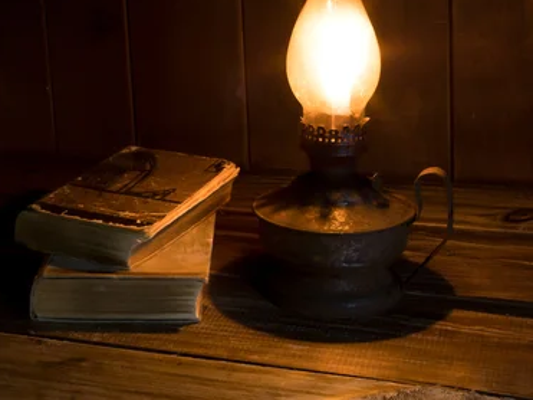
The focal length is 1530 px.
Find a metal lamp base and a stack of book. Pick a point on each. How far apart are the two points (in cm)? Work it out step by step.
Metal lamp base: pixel (332, 235), depth: about 107.6 cm
Stack of book: pixel (128, 239), depth: about 110.5 cm
Offset across the image: about 14.3 cm
Depth offset = 110.5 - 107.6 = 2.9 cm
Distance = sqrt(offset across the image^2 + depth offset^2) = sqrt(14.3^2 + 2.9^2) = 14.6 cm
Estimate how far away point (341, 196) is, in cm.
110.4
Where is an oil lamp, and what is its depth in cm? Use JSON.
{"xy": [332, 197], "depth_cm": 110.4}
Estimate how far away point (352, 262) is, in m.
1.081
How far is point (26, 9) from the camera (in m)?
1.518
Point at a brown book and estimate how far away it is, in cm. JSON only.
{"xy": [128, 207], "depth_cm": 115.8}
